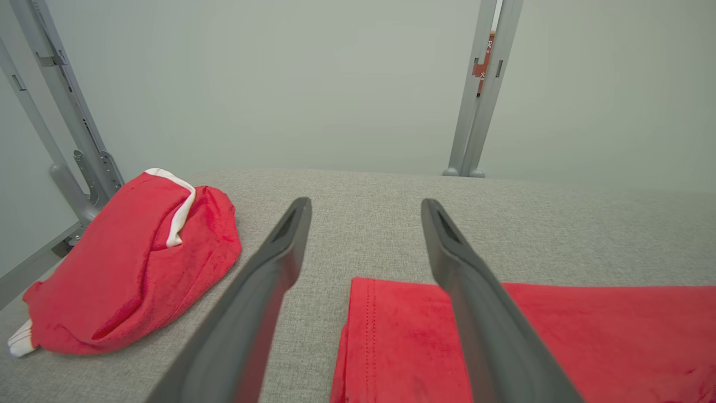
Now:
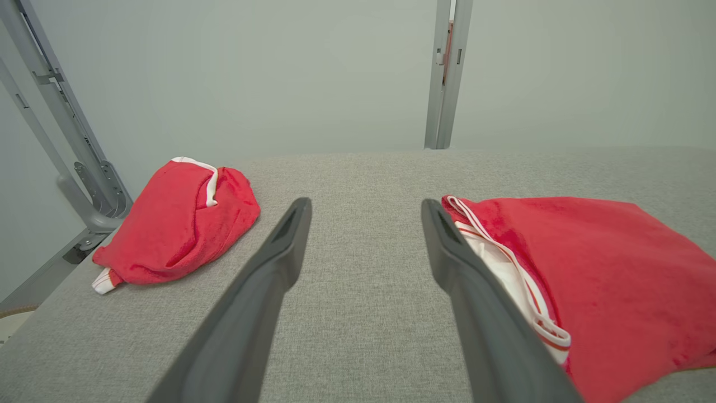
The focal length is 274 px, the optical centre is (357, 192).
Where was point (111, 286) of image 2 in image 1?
[29, 348]
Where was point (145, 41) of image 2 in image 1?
[152, 27]
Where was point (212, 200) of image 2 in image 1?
[176, 238]
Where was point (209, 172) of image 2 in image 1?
[184, 193]
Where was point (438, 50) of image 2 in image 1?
[476, 60]
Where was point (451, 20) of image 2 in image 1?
[493, 30]
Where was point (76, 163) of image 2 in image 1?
[75, 152]
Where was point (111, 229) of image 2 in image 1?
hidden
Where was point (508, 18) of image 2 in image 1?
[561, 29]
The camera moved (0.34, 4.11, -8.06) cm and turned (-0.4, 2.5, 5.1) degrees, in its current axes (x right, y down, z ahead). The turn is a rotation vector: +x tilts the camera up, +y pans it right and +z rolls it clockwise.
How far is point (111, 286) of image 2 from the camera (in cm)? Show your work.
Same point in image 1: (29, 348)
Lens distortion: too large to triangulate
Depth by eye ≈ 24.8 cm
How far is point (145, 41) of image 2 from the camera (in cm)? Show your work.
Same point in image 1: (152, 27)
Lens distortion: too large to triangulate
Depth by eye ≈ 65.1 cm
